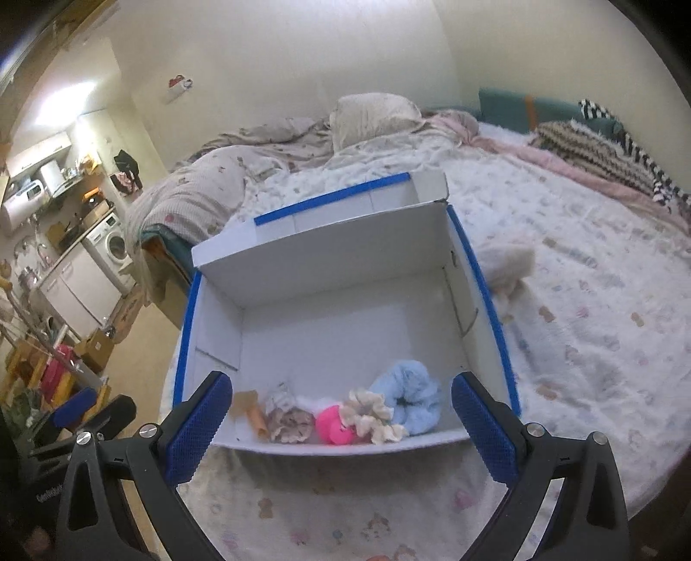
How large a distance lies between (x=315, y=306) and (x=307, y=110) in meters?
1.529

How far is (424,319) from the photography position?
13.14 inches

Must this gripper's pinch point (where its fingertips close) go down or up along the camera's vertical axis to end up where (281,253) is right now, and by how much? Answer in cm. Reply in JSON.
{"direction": "up", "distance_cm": 9.4}

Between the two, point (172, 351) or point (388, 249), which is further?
point (172, 351)

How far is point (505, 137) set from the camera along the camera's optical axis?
0.854 meters

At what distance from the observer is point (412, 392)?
25.3 cm

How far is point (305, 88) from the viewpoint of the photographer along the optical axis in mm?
1241

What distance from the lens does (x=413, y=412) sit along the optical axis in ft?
0.817

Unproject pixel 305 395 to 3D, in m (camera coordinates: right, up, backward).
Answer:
(-0.049, -0.125, -0.326)

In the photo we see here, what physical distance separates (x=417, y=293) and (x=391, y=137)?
2.873 ft

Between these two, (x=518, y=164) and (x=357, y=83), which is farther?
(x=357, y=83)

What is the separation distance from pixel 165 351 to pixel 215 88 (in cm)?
165.3

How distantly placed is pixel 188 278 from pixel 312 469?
1.857 ft

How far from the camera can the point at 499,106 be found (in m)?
0.939

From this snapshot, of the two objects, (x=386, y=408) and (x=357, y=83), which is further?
(x=357, y=83)

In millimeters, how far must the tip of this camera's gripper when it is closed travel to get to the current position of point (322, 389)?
213

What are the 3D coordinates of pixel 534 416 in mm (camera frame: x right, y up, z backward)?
(214, -132, -221)

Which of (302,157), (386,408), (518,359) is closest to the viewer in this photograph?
(386,408)

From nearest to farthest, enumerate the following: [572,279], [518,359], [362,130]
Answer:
[518,359]
[572,279]
[362,130]

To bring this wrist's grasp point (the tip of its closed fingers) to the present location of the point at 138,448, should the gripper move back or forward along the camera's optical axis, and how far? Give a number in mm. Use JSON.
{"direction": "back", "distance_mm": 78}

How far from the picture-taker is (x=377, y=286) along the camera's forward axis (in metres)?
0.378

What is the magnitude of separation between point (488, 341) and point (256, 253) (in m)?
0.279

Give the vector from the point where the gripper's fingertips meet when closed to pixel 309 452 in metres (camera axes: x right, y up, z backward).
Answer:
(-0.029, -0.084, -0.054)

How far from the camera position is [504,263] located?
29.7cm

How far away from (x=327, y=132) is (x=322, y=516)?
5.144ft

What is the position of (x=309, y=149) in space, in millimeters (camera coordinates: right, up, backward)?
(-183, 806, -1256)

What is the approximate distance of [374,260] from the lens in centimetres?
34.4
